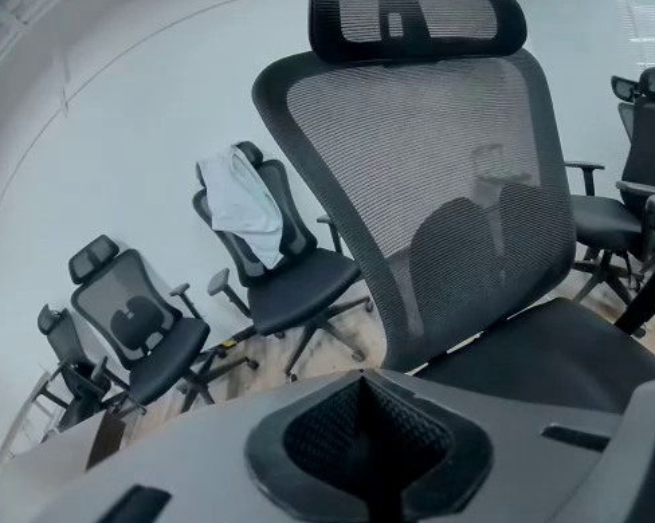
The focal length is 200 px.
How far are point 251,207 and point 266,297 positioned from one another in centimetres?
44.1

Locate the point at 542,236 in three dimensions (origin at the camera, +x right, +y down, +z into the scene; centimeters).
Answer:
(36.4, -5.0, 23.4)

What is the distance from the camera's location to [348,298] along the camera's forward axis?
4.244 ft

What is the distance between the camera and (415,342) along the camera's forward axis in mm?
265

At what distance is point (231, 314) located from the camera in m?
1.349

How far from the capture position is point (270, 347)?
125.3 cm

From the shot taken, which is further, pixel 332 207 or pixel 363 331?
pixel 363 331

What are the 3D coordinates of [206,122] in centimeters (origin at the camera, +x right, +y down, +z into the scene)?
(-67.7, -74.9, 93.8)

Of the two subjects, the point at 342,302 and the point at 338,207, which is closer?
the point at 338,207

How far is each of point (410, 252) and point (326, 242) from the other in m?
1.015

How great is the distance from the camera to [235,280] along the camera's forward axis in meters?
1.258

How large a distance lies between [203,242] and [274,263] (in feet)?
1.576

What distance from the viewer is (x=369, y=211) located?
24.2 cm

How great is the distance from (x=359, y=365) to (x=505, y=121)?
1014 mm

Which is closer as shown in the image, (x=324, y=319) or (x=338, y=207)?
(x=338, y=207)

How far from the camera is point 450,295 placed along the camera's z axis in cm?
25.8

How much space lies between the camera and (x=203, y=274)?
3.951 feet

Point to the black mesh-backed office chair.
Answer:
(427, 152)
